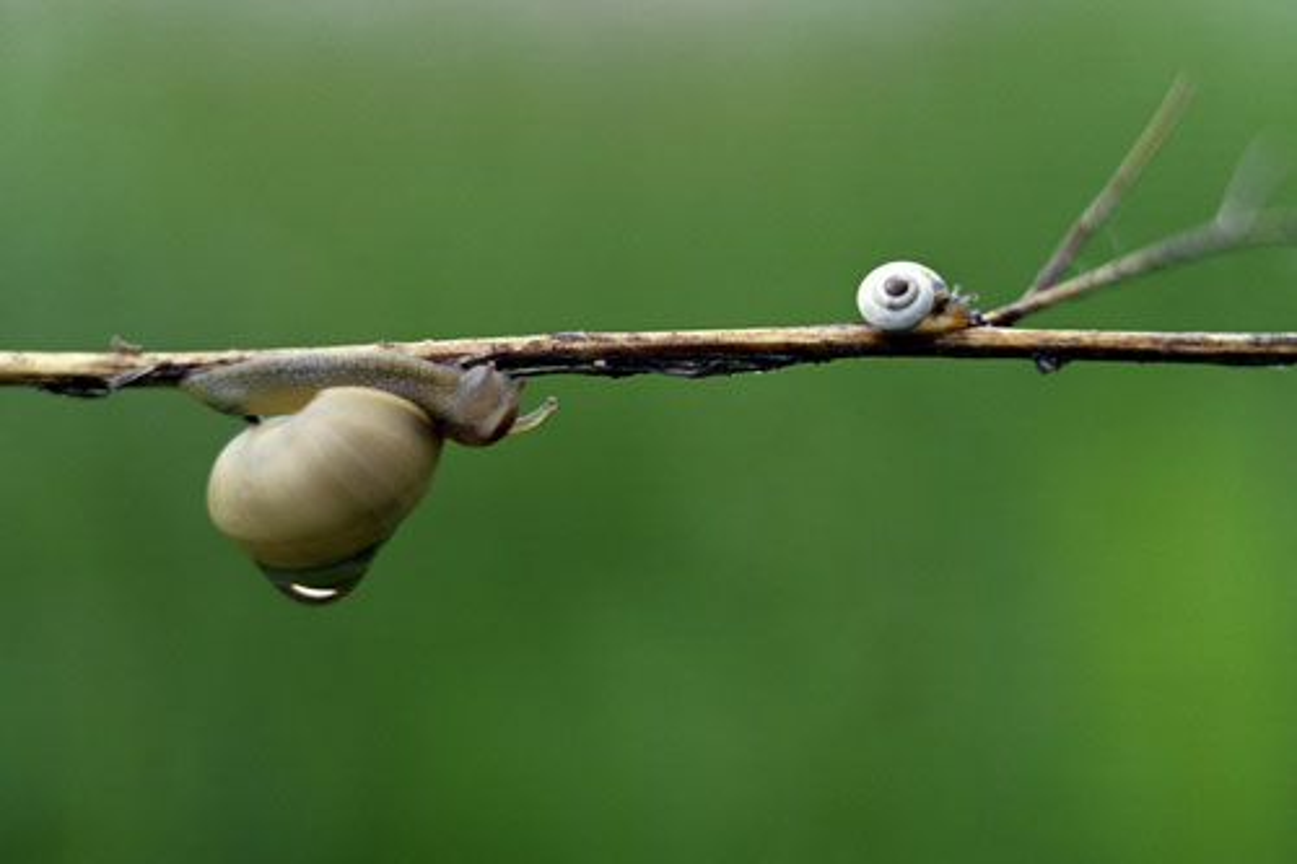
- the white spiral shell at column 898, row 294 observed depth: 13.8 cm
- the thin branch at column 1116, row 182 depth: 13.8 cm
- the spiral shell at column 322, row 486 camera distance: 14.1 cm
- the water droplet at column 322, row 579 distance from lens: 14.8 cm
